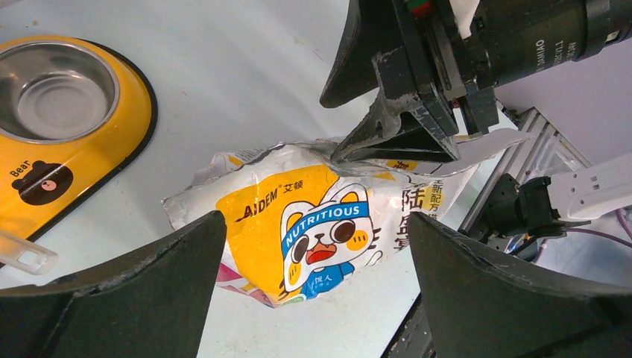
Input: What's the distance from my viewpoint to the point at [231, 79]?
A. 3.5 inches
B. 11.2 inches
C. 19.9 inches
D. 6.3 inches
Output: C
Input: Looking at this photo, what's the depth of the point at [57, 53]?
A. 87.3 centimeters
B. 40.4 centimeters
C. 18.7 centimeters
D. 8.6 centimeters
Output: B
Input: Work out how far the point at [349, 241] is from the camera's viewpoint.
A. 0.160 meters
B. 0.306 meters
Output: B
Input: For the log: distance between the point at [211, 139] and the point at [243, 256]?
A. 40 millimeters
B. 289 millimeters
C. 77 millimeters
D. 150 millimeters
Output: B
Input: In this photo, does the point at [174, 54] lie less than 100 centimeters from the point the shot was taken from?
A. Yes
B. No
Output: A
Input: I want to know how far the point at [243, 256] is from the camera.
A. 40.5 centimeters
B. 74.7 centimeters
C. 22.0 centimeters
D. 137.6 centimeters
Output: C
